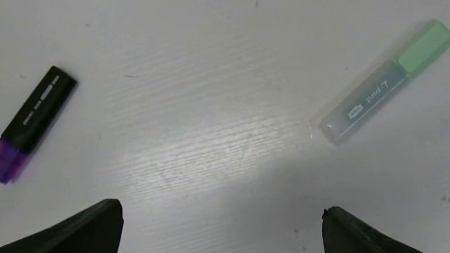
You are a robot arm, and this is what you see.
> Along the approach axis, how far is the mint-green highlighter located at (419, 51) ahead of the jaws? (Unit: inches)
6.4 in
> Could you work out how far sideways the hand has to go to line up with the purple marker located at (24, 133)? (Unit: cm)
16.6 cm to the left
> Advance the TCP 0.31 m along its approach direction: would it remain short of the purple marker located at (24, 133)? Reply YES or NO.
NO
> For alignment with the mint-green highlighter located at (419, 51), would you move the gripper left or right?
right
